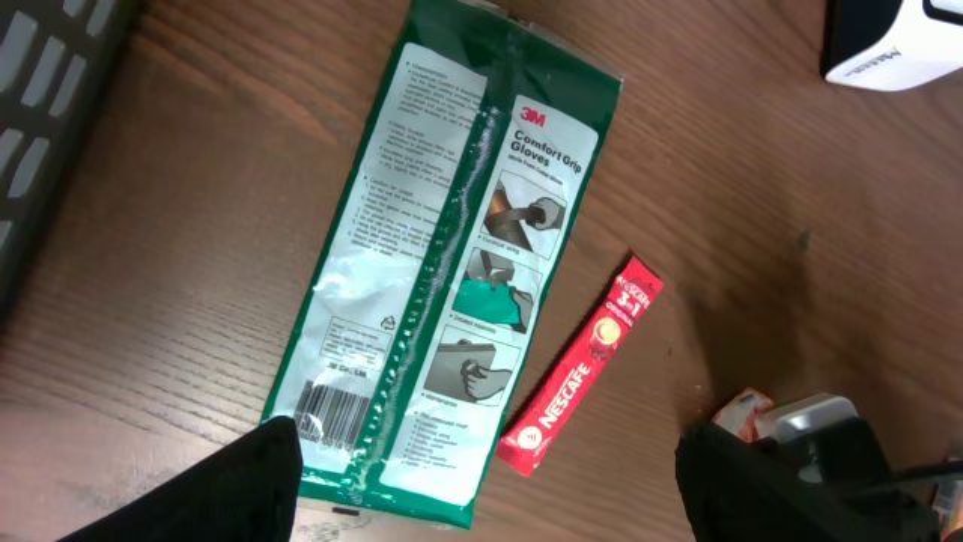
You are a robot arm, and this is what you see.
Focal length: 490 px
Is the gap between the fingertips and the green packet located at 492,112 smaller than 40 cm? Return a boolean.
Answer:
True
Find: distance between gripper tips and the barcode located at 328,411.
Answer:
The gap is 19.7 cm.
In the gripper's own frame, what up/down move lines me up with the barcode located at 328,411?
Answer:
In the end effector's frame, the vertical correction needed to align with the barcode located at 328,411 is 11.5 cm down.
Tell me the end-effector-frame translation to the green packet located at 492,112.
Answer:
It's 0.4 cm to the right, 3.1 cm up and 22.4 cm forward.
